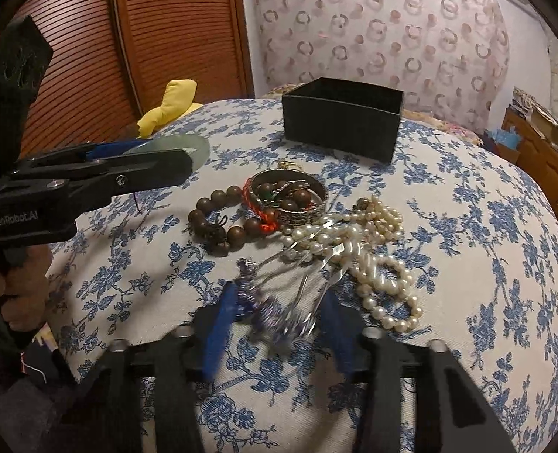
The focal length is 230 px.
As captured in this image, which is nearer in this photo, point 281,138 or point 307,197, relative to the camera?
point 307,197

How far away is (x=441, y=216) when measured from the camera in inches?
6.30

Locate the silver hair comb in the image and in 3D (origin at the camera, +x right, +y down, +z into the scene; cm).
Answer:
[268,312], at (-0.6, 4.8, 12.1)

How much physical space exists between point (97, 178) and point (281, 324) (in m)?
0.114

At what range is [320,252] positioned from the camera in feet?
0.468

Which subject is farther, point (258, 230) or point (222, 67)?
point (222, 67)

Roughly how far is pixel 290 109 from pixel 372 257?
0.180 m

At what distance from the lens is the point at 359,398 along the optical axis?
0.279 feet

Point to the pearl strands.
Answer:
[383, 264]

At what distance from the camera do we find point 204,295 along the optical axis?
13.4 cm

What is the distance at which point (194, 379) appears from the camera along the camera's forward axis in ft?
0.197

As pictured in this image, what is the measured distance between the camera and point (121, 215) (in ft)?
0.652

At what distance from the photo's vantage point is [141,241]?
17.0cm

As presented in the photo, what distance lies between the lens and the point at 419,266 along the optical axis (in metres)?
0.132

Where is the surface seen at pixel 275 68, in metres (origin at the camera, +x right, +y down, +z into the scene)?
(-0.035, -1.569, 1.862)

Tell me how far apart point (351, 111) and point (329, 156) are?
0.179ft

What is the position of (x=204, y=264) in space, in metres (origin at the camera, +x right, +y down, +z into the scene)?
(-0.052, 0.026, 0.150)

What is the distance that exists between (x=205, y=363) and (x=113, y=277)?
13.8 cm

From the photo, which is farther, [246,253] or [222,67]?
[222,67]
